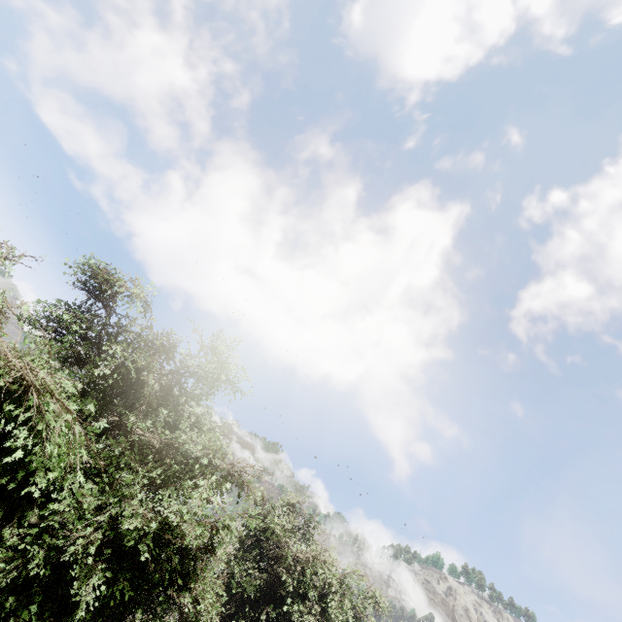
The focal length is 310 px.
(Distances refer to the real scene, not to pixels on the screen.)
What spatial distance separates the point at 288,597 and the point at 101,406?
7.66m

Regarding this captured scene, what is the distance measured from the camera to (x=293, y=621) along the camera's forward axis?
812cm

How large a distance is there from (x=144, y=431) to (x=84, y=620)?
7.65 feet

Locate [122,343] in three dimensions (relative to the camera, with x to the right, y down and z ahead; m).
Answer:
(-3.15, 0.54, 5.20)

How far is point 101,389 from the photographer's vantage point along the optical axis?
194 inches

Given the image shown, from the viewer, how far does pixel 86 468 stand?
4.66m

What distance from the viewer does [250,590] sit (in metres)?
8.32

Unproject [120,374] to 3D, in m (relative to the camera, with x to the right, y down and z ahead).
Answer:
(-3.10, 1.03, 5.04)

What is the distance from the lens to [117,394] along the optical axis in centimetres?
531

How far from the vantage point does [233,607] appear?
872cm

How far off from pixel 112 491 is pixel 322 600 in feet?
27.7

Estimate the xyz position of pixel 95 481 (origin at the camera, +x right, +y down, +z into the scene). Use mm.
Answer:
(-3366, 2667, 4863)

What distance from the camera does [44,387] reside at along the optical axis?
8.88 feet

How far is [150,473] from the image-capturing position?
4.51 m

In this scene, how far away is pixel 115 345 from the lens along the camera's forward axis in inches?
193
